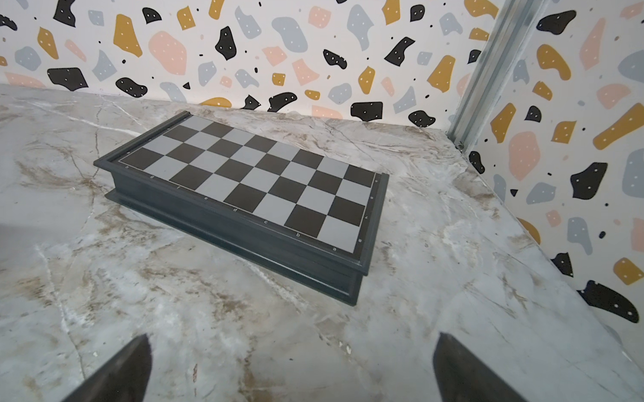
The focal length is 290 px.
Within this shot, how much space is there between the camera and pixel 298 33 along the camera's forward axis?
0.42 metres

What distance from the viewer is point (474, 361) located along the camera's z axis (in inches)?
3.35

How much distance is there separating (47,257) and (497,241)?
16.00 inches

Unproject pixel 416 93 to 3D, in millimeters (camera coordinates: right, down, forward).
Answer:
(159, -172, 502)

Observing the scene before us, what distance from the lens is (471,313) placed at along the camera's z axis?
0.24 meters

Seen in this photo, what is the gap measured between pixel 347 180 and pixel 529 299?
18.0cm

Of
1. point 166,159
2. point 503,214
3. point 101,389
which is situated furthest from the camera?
point 503,214

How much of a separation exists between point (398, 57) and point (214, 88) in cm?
30.2

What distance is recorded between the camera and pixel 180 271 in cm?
22.0

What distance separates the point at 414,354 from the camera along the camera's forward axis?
0.689ft

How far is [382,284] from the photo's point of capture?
0.25 m

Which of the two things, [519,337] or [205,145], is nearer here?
[519,337]

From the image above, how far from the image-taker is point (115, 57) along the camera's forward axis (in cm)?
41.0

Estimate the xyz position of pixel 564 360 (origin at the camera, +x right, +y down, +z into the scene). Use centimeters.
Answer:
(17.2, 10.7, 23.0)

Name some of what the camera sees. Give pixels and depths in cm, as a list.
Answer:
- black-and-grey chequered board [245, 180]: 25.6 cm

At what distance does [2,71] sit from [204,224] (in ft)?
1.58

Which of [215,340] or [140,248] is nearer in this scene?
[215,340]

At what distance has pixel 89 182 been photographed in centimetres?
27.2
